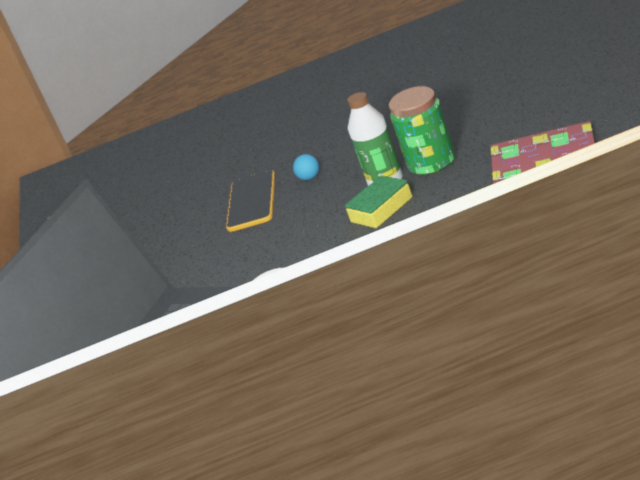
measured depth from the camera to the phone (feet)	6.9
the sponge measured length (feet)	0.3
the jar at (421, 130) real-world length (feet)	0.5
